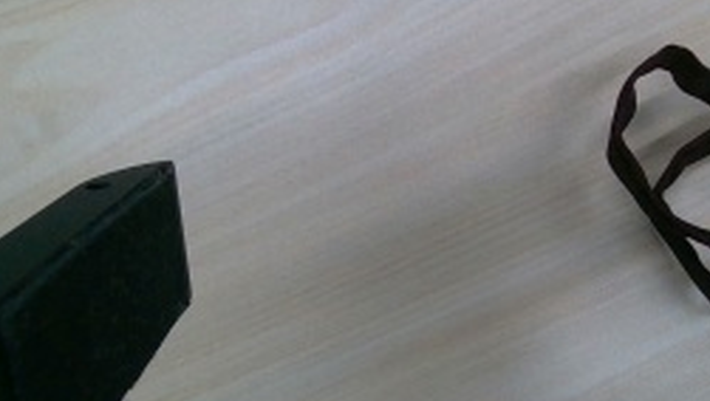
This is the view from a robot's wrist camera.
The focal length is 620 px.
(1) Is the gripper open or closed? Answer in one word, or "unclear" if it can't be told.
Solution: Unclear
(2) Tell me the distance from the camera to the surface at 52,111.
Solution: ~7.4 in
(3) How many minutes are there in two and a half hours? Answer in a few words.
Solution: 150 minutes
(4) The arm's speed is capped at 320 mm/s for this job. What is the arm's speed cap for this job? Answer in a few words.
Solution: 320 mm/s
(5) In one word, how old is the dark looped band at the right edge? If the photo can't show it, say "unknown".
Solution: Unknown
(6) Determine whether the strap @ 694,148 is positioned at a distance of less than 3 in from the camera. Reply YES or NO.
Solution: NO
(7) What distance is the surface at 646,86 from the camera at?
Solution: ~6.4 in
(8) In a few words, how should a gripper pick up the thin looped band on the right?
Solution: Pinch one strand gently
